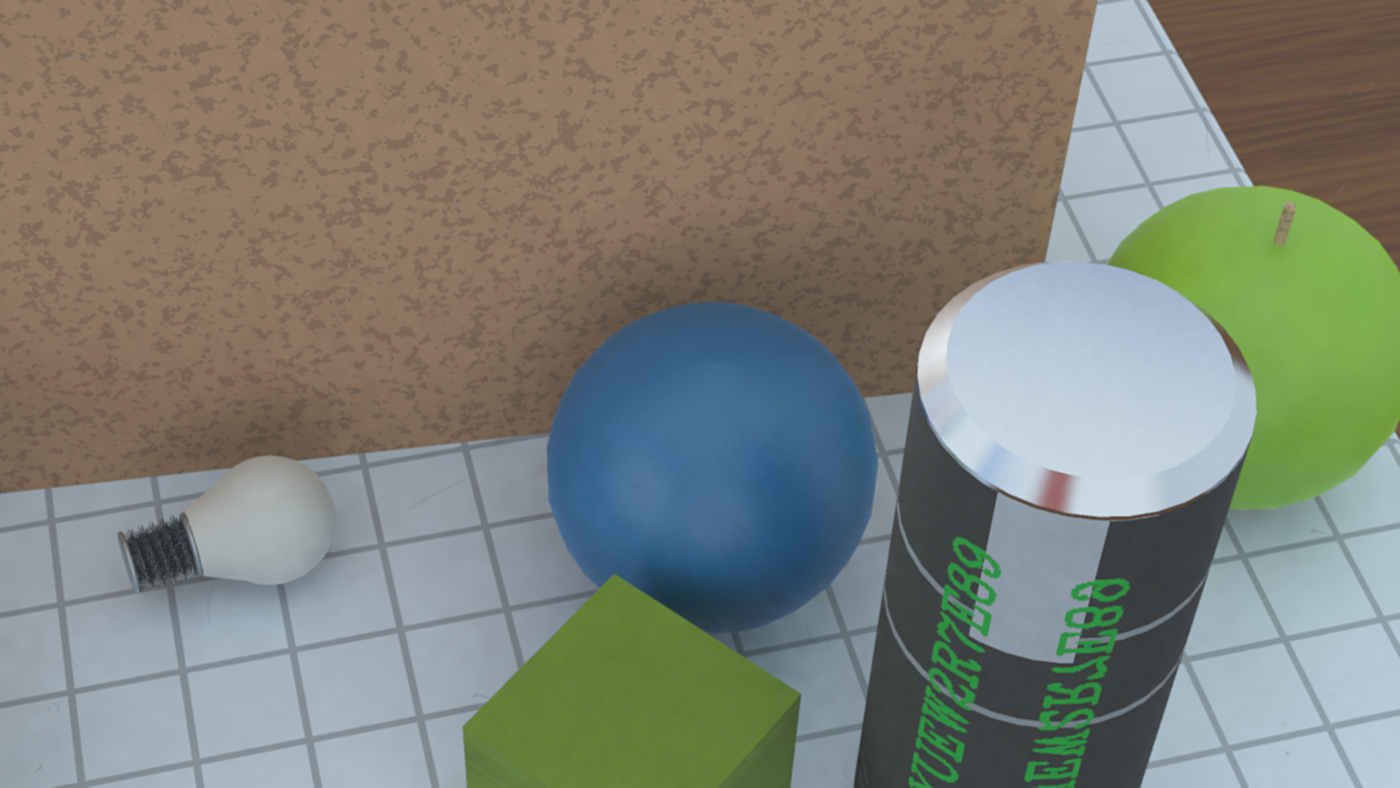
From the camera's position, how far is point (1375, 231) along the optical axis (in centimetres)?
178.0

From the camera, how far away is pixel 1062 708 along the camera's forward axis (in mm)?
407

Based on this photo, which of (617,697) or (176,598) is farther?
(176,598)

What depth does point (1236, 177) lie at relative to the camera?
1.986ft

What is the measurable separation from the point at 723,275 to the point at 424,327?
6.3cm

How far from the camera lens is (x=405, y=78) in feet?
1.508

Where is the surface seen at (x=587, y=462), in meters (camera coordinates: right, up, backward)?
(-0.022, -0.013, -0.473)

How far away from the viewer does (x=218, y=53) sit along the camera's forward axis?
447 millimetres

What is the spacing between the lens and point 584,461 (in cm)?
47.4

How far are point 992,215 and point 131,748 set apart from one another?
0.677ft

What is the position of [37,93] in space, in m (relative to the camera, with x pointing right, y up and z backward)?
(-0.120, 0.055, -0.447)

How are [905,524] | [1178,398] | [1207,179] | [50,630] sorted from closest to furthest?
[1178,398] → [905,524] → [50,630] → [1207,179]

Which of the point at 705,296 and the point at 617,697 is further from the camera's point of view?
the point at 705,296

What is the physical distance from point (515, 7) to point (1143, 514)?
0.516 feet

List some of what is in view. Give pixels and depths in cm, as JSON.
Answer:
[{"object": "bulb", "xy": [240, 529], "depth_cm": 49.6}, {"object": "can", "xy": [1051, 530], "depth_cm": 37.2}]

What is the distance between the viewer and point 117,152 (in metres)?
0.461

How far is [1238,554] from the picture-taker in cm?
52.9

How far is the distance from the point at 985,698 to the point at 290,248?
0.559 ft
